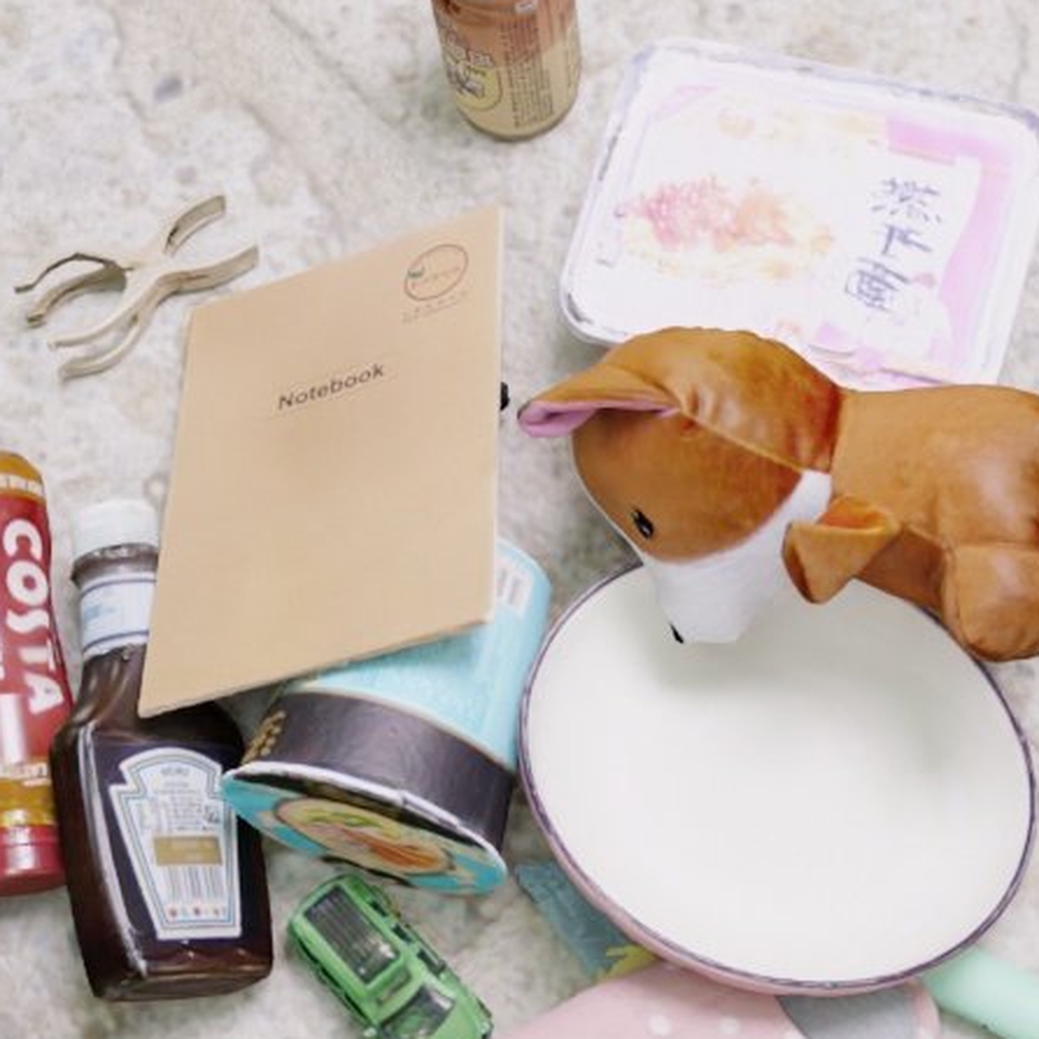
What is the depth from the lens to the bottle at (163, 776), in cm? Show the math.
Edge pixels: (96, 504), (188, 997)
True span parallel to the image plane ~ 19.5 cm
Span in pixels = sqrt((188 - 96)**2 + (997 - 504)**2) = 502 px
Focal length ~ 2140 px
Depth = focal length * true span / span in pixels = 2140 * 19.5 / 502 = 83.1 cm
